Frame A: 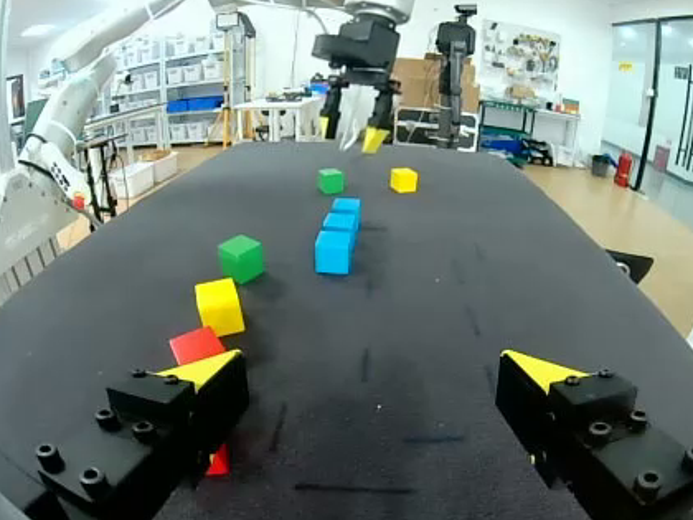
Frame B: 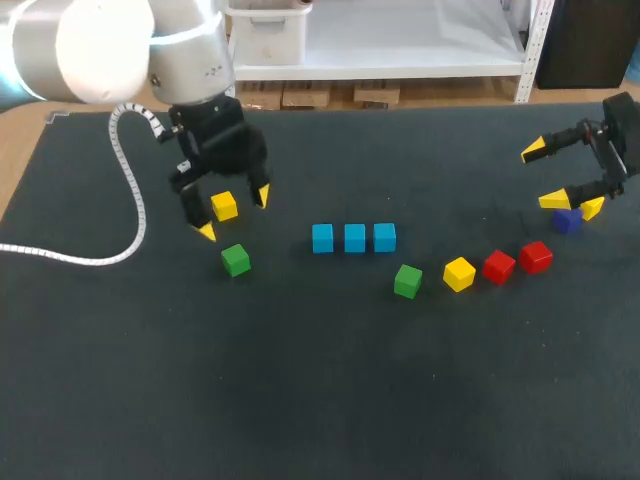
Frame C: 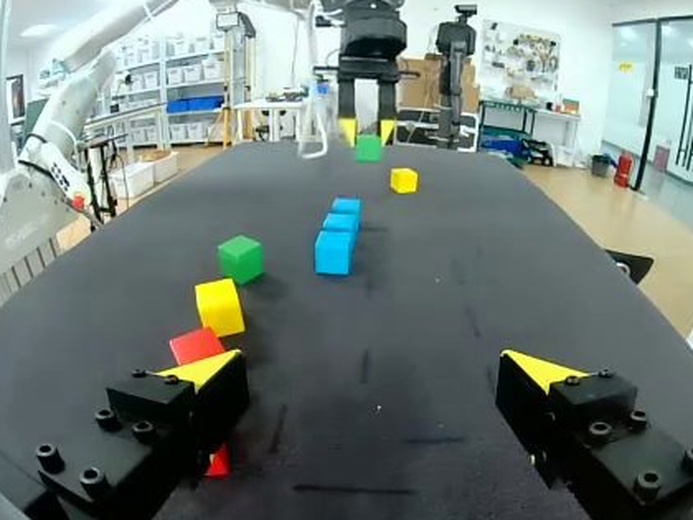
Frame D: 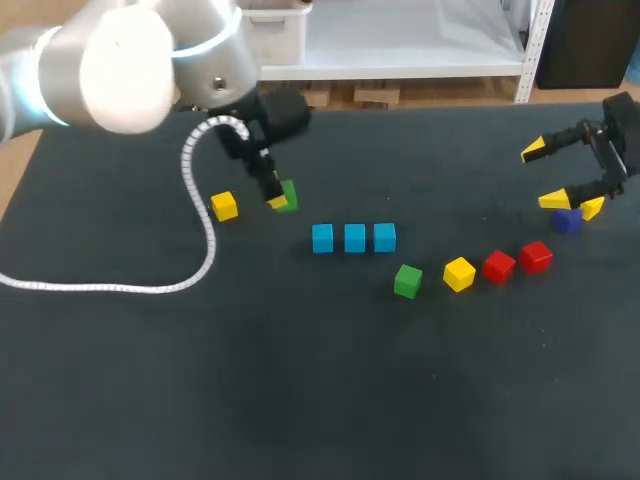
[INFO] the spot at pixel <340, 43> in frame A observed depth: 37 centimetres
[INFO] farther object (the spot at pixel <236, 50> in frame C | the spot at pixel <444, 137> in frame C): the spot at pixel <236, 50> in frame C
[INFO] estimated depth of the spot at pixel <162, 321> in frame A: 25 centimetres
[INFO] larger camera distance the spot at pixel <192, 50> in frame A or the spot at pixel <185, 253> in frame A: the spot at pixel <192, 50> in frame A
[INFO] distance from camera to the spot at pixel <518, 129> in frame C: 396 centimetres
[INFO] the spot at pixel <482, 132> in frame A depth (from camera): 387 centimetres
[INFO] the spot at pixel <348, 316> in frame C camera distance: 27 centimetres
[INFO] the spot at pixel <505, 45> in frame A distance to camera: 365 centimetres
